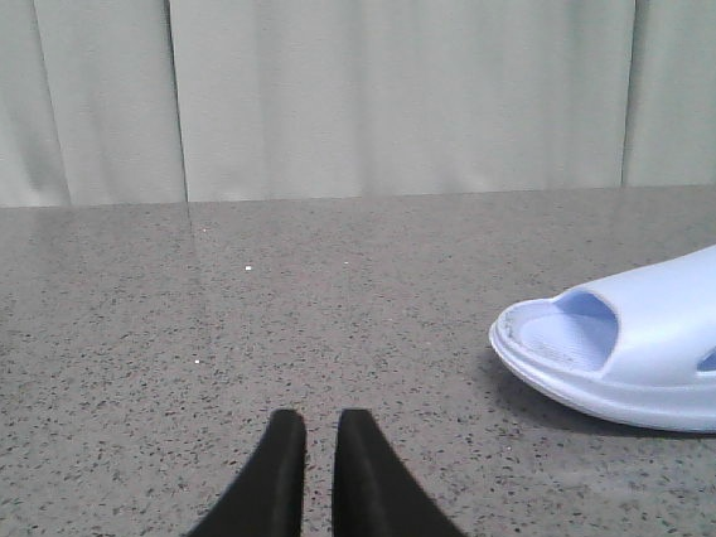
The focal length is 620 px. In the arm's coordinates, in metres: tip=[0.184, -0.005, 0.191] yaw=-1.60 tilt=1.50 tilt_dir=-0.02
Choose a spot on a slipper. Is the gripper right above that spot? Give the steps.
Slipper: at (629, 353)
Spot straight below the gripper: below the image
Error right in the image ~ 0.123 m
Error up in the image ~ 0.126 m
Image right, in the arm's axes = (cos(yaw), sin(yaw)) = (cos(-1.60), sin(-1.60)) = (-0.029, -1.000)
Image up, in the arm's axes = (-sin(yaw), cos(yaw)) = (1.000, -0.029)
Move = error right * image right + error up * image up = 0.123 * (-0.029, -1.000) + 0.126 * (1.000, -0.029) = (0.122, -0.127) m
Goal = tip + move = (0.184, -0.005) + (0.122, -0.127) = (0.306, -0.132) m
Distance to move = sqrt(0.122**2 + (-0.127)**2) = 0.176 m
Lined up (within 0.02 m)? 0.176 >= 0.02, so no
